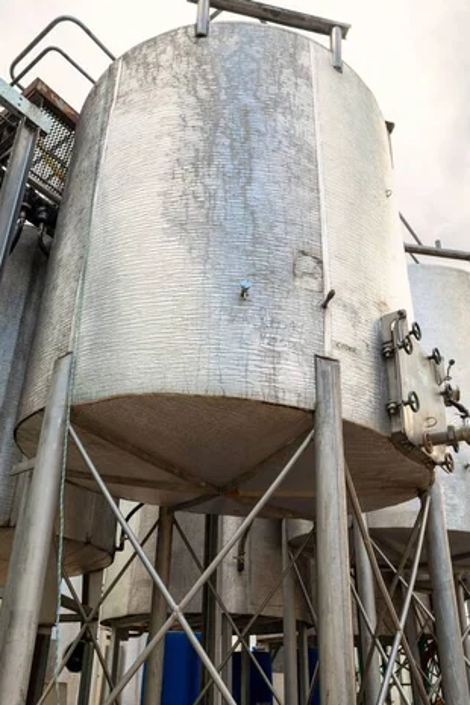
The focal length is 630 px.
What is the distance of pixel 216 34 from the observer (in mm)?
6131

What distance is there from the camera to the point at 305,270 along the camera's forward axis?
5035 millimetres

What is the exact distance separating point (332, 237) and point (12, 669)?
3.96 m

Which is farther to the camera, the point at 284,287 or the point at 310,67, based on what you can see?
the point at 310,67

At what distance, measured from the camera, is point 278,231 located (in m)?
5.10

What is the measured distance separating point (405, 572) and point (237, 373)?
9.53m

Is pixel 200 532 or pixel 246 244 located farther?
pixel 200 532

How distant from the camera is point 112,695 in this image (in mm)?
4212

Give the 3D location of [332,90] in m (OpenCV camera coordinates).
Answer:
(0.93, -2.51, 6.15)

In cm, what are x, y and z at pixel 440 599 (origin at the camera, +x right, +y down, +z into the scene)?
(196, 236, 598)

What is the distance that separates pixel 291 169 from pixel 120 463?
10.0 ft

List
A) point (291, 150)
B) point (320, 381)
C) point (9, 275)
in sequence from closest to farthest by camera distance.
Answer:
point (320, 381) < point (291, 150) < point (9, 275)

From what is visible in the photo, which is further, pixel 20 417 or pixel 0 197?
pixel 0 197

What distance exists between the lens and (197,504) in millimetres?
7054

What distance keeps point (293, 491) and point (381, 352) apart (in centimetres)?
196

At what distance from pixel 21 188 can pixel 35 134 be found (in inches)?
28.4

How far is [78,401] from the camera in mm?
4716

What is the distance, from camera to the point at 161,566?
22.7 ft

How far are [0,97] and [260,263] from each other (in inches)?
140

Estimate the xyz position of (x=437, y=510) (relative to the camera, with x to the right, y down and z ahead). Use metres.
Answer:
(2.10, 1.64, 6.56)

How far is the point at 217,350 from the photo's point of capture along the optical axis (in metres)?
4.56

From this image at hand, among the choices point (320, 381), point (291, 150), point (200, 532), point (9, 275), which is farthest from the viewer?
point (200, 532)

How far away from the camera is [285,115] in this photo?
224 inches
